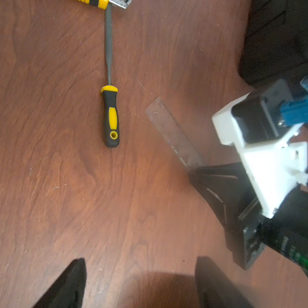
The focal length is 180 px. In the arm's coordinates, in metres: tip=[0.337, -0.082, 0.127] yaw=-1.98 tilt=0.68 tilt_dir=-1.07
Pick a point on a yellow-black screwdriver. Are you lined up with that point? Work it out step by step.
Yellow-black screwdriver: pixel (110, 119)
Spot straight below the gripper: (96, 212)
Error right in the image ≈ 0.010 m
Error up in the image ≈ 0.093 m
Image right, in the arm's axes = (cos(yaw), sin(yaw)) = (cos(-1.98), sin(-1.98)) = (-0.398, -0.917)
Image up, in the arm's axes = (-sin(yaw), cos(yaw)) = (0.917, -0.398)
Move = error right * image right + error up * image up = 0.010 * (-0.398, -0.917) + 0.093 * (0.917, -0.398) = (0.081, -0.046) m
New position = tip + move = (0.337, -0.082) + (0.081, -0.046) = (0.418, -0.128) m
Length of the move = sqrt(0.081^2 + (-0.046)^2) = 0.093 m
Lined up (within 0.02 m)? 0.093 >= 0.02, so no
